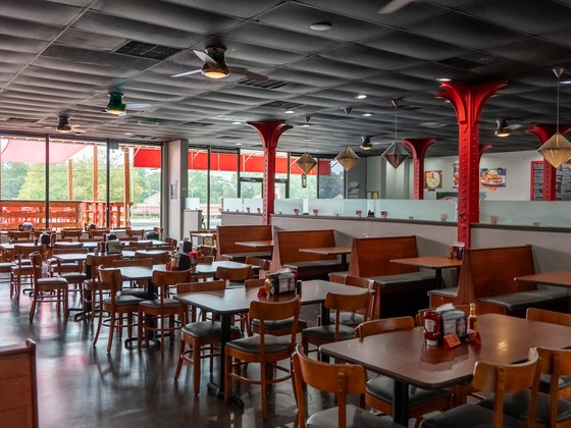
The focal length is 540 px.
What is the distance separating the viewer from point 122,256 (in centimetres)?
738

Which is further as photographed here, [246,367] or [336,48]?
[336,48]

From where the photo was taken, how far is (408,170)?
63.8 ft

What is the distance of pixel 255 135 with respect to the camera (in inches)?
554

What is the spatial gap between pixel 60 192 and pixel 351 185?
10.1 metres

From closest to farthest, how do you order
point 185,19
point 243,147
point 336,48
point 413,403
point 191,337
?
point 413,403, point 191,337, point 185,19, point 336,48, point 243,147

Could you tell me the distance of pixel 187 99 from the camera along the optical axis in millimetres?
9264

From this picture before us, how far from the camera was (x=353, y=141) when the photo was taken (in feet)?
51.0

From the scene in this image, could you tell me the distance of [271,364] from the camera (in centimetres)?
483

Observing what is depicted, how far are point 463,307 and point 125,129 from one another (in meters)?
11.2

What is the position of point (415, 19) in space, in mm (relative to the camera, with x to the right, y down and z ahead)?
(1249, -1868, 5223)

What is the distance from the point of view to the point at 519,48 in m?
6.11

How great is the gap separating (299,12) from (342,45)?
1.16 meters

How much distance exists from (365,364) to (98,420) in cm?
227

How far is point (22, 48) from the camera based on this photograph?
6.14 m

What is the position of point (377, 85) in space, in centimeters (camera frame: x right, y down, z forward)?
(137, -192, 808)

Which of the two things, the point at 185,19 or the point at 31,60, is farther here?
the point at 31,60

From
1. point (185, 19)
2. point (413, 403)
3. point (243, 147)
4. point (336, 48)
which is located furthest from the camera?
point (243, 147)

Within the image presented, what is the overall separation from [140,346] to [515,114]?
27.9ft

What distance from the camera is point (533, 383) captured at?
101 inches

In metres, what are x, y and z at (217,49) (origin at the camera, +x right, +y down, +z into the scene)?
(-0.76, -1.83, 6.02)

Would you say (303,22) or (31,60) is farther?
(31,60)

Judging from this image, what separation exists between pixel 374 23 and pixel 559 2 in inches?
63.7
